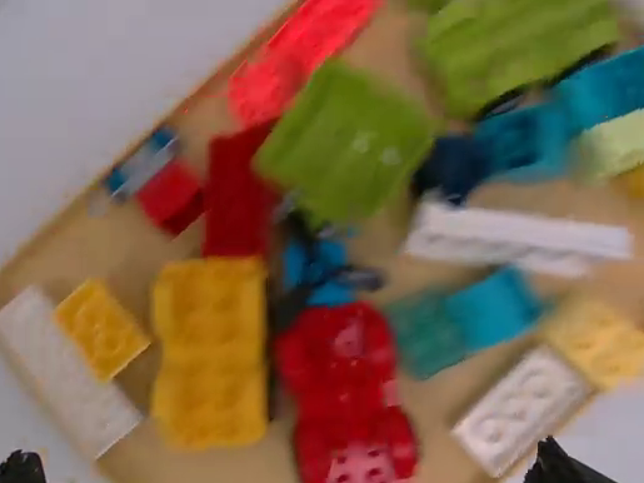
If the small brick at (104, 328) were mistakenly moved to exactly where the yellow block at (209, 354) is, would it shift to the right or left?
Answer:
Right
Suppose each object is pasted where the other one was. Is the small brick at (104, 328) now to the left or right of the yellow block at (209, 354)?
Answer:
Right
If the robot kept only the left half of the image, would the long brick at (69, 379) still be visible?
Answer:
Yes
